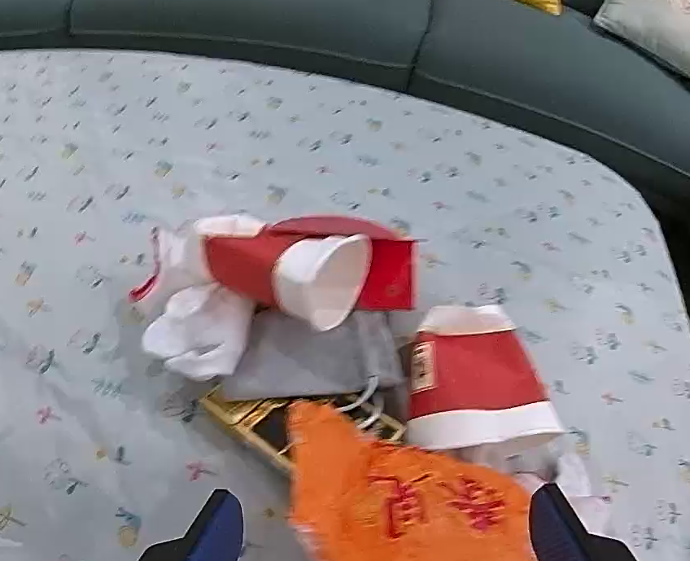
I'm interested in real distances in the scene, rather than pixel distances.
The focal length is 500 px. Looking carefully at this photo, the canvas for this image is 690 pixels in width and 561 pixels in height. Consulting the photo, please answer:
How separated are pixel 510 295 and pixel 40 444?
0.32 meters

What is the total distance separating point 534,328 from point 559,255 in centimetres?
8.8

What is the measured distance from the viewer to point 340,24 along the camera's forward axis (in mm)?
810

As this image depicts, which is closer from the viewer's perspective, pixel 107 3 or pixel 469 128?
pixel 469 128

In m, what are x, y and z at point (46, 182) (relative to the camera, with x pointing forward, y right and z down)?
(0.353, -0.242, -0.088)

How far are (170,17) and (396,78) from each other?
43.6 cm

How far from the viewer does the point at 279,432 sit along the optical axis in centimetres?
23.9

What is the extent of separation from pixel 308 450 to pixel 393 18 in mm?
840

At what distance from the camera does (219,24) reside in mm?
810

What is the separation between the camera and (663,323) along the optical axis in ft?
1.18

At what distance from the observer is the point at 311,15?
2.648 ft

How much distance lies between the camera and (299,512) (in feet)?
0.51

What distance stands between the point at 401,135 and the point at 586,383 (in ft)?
0.90

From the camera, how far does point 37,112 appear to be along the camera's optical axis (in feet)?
1.36

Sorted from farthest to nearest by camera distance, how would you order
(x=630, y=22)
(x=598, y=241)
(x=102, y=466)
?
(x=630, y=22)
(x=598, y=241)
(x=102, y=466)

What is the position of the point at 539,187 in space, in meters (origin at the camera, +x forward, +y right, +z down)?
(0.441, 0.179, -0.091)

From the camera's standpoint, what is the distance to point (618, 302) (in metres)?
0.36

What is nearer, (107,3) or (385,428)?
(385,428)

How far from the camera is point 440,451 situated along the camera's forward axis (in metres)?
0.24

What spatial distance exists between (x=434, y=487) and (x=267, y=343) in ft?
0.39

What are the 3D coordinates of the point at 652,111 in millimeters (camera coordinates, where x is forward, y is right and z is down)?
(810, 583, -356)

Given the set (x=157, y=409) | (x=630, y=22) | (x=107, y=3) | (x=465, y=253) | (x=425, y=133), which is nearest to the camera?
(x=157, y=409)

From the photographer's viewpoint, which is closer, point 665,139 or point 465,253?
point 465,253
